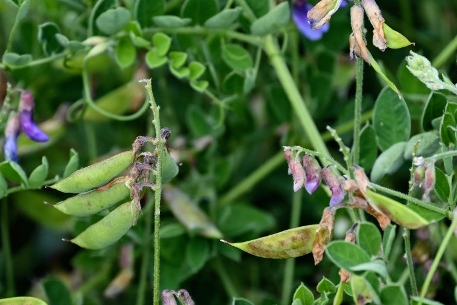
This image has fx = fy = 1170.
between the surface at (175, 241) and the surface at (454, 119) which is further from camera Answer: The surface at (175, 241)
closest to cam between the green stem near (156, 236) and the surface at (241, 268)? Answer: The green stem near (156, 236)
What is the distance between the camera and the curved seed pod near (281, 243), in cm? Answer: 28.0 cm
